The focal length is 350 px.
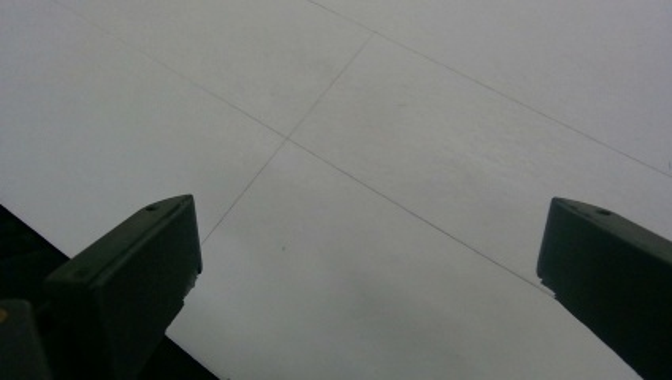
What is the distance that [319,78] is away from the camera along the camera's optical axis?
0.206m

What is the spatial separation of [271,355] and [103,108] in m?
0.165

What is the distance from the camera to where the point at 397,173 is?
0.184 metres

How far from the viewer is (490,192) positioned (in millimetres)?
180

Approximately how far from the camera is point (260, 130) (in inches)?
7.57

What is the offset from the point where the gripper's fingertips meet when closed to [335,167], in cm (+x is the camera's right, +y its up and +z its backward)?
(-0.9, 1.9, -7.2)

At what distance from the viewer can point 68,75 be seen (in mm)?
204

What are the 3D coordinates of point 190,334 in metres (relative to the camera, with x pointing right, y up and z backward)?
(-0.065, -0.066, -0.154)

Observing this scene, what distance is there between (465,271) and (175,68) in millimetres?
199

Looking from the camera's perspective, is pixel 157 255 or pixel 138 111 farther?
pixel 138 111

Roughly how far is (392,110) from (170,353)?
0.542ft

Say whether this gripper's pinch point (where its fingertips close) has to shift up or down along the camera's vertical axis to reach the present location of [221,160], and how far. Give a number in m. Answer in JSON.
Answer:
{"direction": "up", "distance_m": 0.022}

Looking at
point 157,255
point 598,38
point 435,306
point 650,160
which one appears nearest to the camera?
point 157,255

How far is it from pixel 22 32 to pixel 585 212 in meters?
0.307

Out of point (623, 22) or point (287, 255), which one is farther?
point (623, 22)

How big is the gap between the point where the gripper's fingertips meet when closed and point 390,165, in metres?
0.078

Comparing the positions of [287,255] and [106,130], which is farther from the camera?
[106,130]

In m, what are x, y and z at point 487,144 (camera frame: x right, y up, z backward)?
(0.084, 0.025, -0.190)

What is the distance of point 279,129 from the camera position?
19.3cm

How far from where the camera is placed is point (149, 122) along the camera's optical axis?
0.634ft

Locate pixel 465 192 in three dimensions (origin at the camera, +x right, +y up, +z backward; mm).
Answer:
(68, -1, -180)

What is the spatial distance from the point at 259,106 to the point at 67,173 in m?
0.107

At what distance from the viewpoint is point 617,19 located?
223mm

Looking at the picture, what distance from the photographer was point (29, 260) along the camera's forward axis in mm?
165

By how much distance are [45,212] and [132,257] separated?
15.7 centimetres

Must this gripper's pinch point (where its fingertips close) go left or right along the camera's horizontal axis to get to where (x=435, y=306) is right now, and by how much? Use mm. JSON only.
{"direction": "right", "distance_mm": 37}

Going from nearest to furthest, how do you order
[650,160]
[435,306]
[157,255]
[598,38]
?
[157,255]
[435,306]
[650,160]
[598,38]
